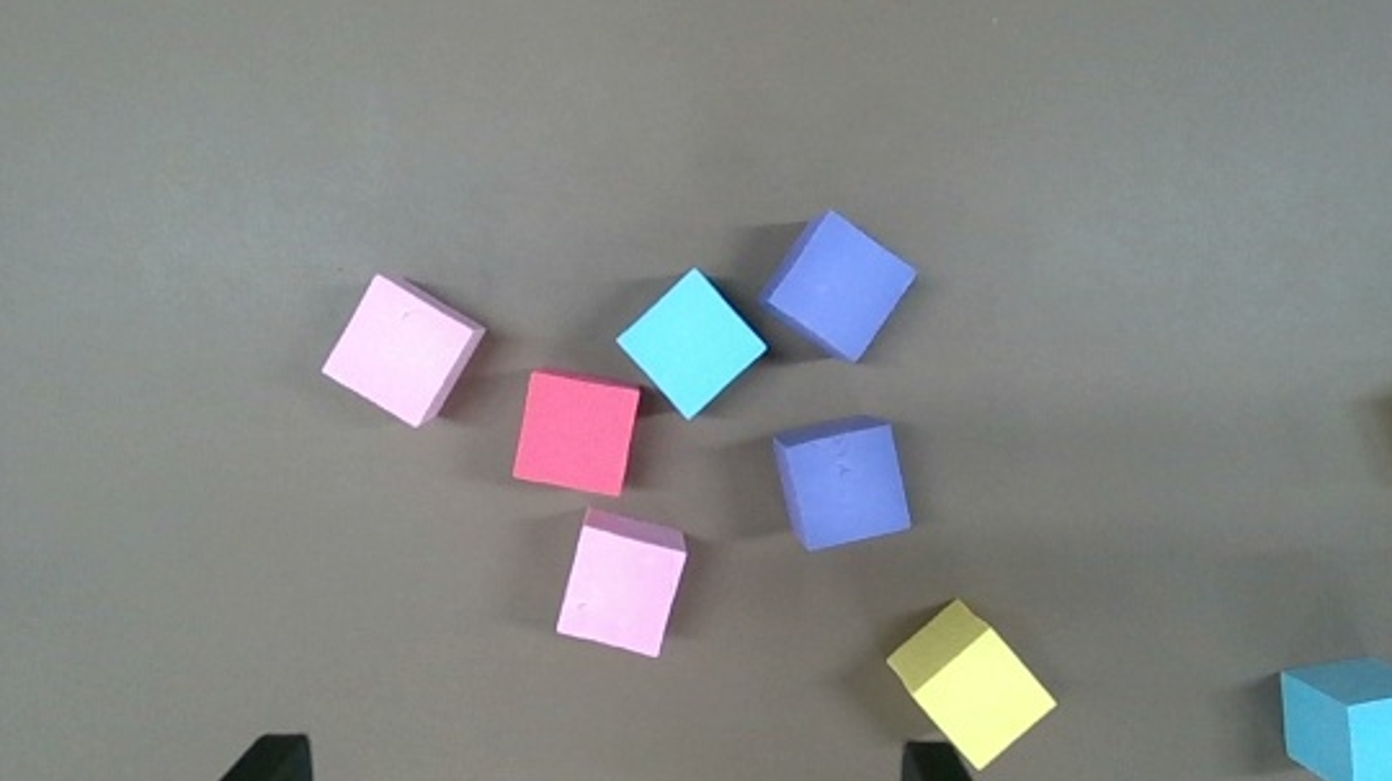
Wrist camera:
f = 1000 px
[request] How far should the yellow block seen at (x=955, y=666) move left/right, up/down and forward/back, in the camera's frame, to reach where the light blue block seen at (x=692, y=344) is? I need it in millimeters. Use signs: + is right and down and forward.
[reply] (-151, -183, -21)
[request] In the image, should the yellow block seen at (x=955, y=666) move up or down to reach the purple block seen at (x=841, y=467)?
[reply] up
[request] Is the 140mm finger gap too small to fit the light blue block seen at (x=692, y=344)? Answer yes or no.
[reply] No.
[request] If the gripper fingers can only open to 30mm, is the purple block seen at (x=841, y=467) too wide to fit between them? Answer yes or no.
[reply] Yes.
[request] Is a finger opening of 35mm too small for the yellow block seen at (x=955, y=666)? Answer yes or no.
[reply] Yes.
